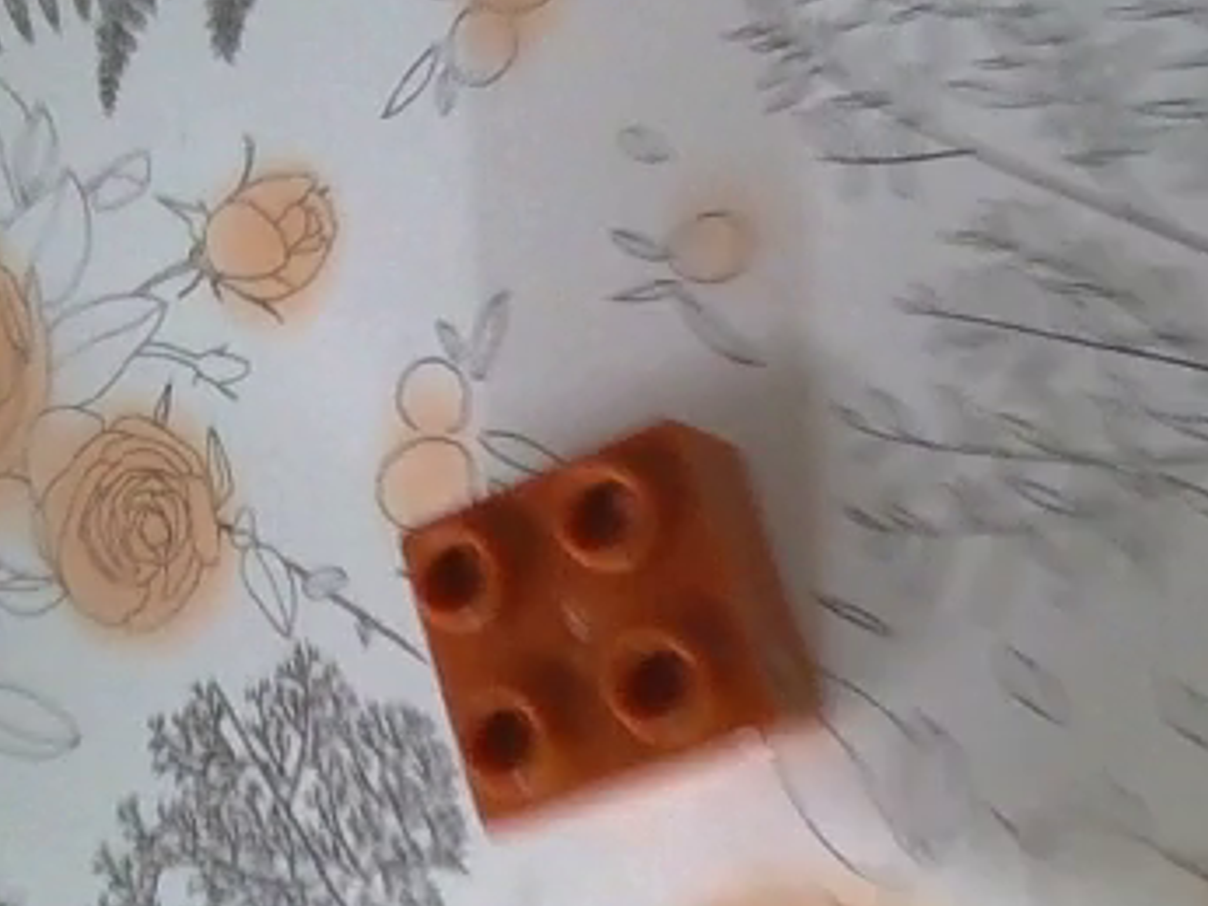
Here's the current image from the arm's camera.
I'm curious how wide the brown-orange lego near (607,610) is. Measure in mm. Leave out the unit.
34
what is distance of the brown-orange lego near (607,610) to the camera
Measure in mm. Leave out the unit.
126
